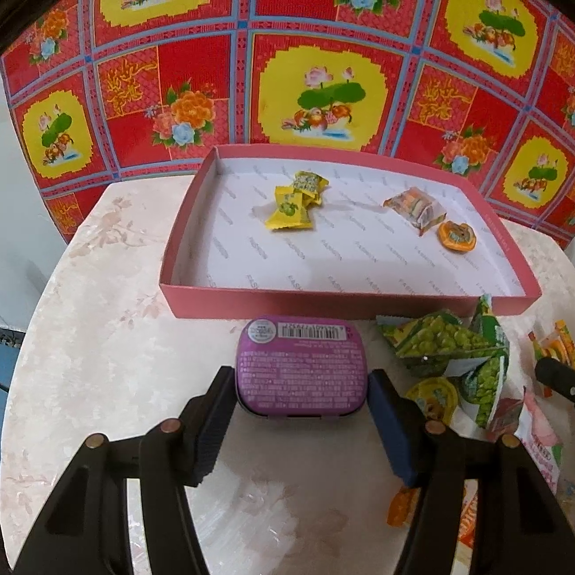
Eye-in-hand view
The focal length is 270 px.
**Which of the image's two halves, left or right, should you print if you want the green packet at (480, 387) in the print?
[A] right [B] left**
[A] right

**Would 'it's to the left of the purple packet at (295, 367)' be a correct hint for locating the green packet at (480, 387) in this photo?
[A] yes [B] no**
[B] no

